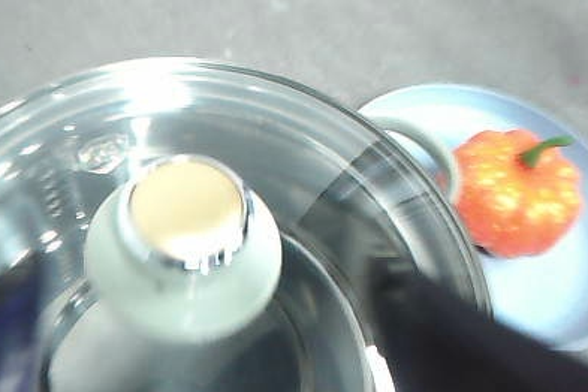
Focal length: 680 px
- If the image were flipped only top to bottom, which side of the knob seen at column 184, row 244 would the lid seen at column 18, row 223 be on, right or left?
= left
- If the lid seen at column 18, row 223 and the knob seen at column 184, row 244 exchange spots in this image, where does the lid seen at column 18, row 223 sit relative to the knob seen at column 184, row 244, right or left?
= right
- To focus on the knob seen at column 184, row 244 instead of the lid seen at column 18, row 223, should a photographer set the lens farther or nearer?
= nearer
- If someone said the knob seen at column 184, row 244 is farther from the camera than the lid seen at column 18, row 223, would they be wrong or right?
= wrong
